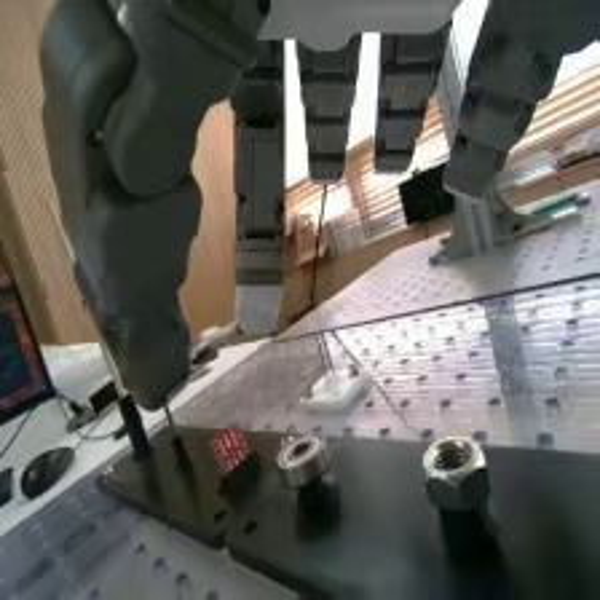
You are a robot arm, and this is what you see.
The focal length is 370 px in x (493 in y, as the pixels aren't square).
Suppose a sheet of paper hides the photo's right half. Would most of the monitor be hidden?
no
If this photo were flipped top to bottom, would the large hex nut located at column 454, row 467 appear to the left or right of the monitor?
right
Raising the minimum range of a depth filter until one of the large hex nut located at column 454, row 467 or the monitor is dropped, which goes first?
the large hex nut
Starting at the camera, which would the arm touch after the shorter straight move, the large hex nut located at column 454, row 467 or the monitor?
the large hex nut
